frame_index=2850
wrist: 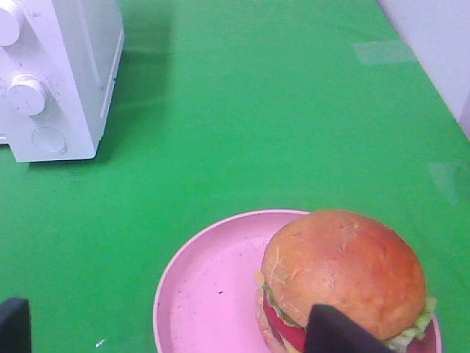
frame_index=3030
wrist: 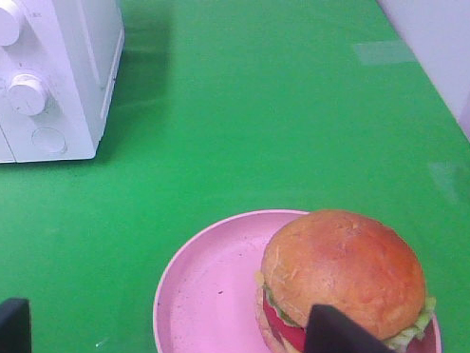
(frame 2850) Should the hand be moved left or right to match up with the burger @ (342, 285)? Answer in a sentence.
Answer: Compared with the jaws, the burger @ (342, 285) is off to the right.
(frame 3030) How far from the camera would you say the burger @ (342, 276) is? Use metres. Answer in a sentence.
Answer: The distance from the camera to the burger @ (342, 276) is 0.274 m.
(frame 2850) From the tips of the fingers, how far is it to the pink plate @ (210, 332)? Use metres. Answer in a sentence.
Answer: Distance from the claw tips to the pink plate @ (210, 332) is estimated at 0.270 m.
